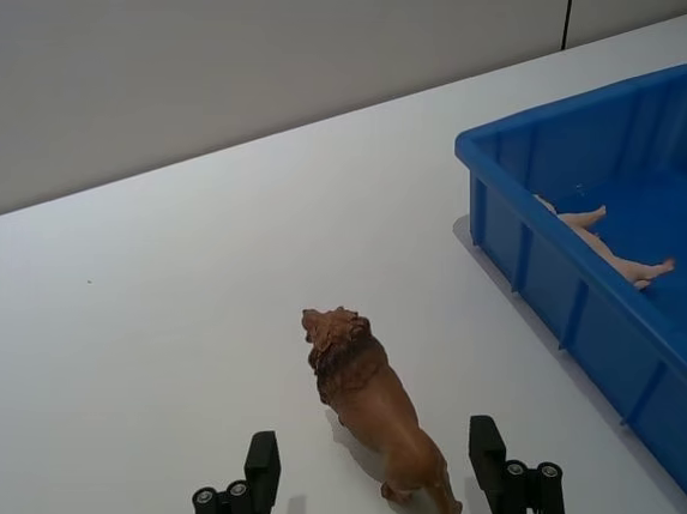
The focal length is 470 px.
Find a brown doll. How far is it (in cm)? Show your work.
Pixel: (357, 382)
Edges: (355, 436), (411, 404)
Span in the image = √((411 − 355)² + (436 − 404)²) = 64 px
Actual span ≈ 2.4 cm
Depth = focal length × actual span ÷ span in the image = 470 × 2.4 ÷ 64 = 17.6 cm
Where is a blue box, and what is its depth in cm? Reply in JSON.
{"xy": [645, 146], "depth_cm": 31.2}
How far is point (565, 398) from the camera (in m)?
0.231
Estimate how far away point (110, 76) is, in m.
0.374
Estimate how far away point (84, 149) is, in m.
0.397
